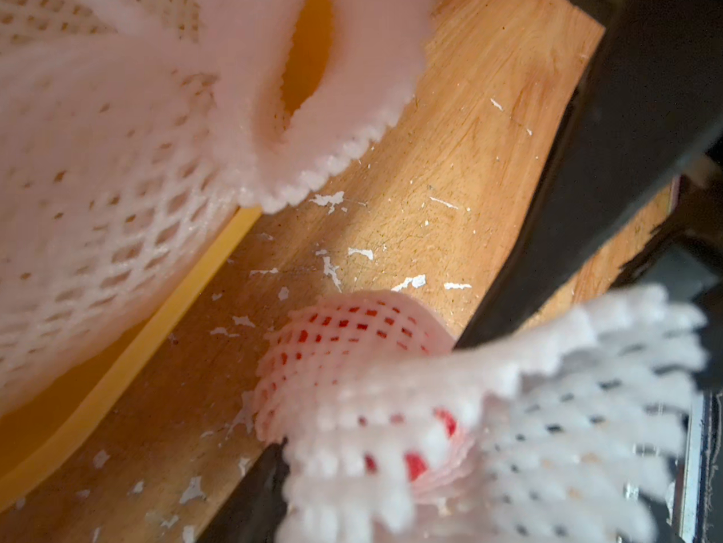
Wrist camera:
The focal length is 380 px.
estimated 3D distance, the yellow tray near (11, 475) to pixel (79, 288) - 4.0 cm
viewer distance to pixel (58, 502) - 14.9 cm
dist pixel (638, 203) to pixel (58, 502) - 19.6 cm
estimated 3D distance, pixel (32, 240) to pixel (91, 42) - 5.0 cm
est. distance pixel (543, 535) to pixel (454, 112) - 25.2 cm
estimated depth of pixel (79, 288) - 10.6 cm
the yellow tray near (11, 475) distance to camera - 9.6 cm
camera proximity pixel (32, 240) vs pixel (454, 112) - Pixel (32, 240)
